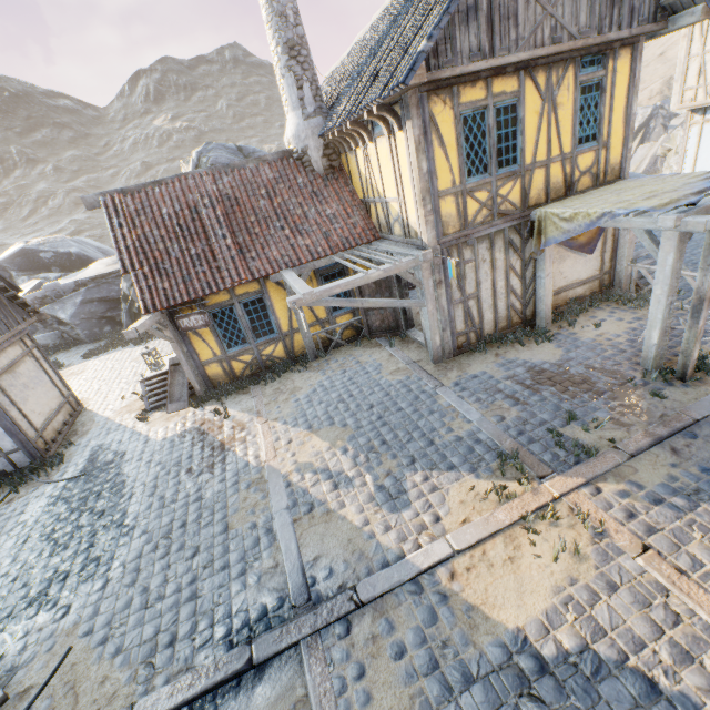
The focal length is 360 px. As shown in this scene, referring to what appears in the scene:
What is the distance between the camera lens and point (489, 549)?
4.84m

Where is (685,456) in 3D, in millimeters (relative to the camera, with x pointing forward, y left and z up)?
(5363, -4986, -1534)

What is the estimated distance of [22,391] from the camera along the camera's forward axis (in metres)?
9.59

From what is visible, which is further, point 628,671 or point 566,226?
point 566,226

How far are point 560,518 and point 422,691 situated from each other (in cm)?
274

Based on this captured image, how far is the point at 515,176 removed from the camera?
313 inches

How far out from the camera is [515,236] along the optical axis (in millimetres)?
8602

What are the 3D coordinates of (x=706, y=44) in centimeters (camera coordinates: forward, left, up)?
(1144, -1131, 999)

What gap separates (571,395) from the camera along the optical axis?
706 centimetres

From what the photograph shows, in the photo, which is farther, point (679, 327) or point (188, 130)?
point (188, 130)

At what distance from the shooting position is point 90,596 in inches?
222

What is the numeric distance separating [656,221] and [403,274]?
4533mm

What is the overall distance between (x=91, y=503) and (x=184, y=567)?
3.49m

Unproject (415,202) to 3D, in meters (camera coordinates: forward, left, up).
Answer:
(7.71, -1.31, 3.31)

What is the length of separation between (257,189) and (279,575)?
31.9 feet

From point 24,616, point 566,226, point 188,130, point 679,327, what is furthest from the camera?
point 188,130

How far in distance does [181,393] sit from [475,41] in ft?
35.8

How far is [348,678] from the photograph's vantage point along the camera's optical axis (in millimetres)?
3975

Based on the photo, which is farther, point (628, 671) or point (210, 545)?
point (210, 545)

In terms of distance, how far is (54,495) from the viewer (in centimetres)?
814

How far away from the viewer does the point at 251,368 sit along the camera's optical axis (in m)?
10.7

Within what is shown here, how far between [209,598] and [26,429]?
772 centimetres

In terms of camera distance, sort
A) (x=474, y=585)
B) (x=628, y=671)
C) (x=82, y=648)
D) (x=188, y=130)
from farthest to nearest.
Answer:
(x=188, y=130) > (x=82, y=648) > (x=474, y=585) > (x=628, y=671)
